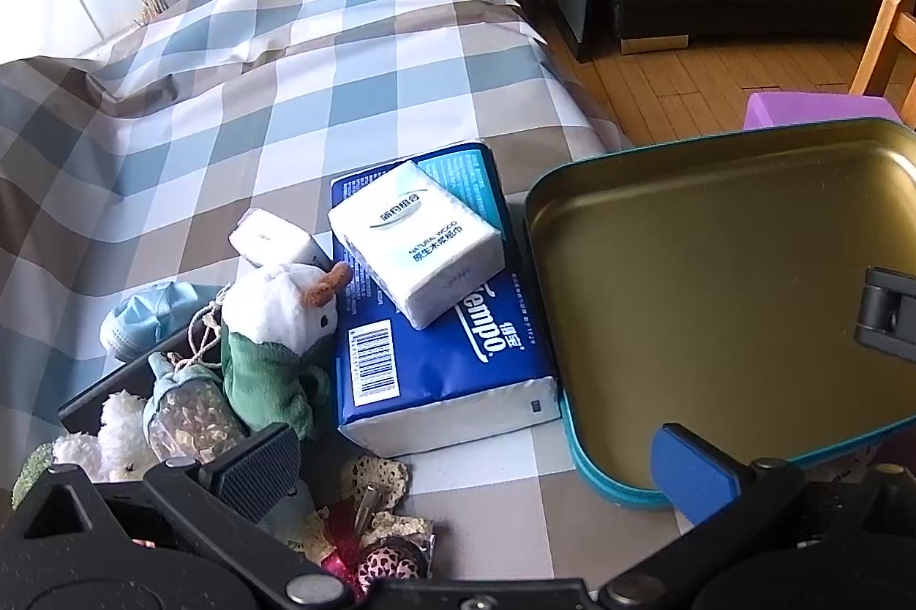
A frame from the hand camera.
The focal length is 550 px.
Operator: Which is nearer to bumping into the bottom border of the picture: the blue tissue pack at <445, 352> or the white tissue pack at <415, 242>?
(A) the blue tissue pack (B) the white tissue pack
Robot: (A)
Operator: Measuring distance in pixels from the image's bottom edge, which of the blue tissue pack at <445, 352> or the white tissue pack at <415, 242> is farther?
(A) the blue tissue pack (B) the white tissue pack
Robot: (B)
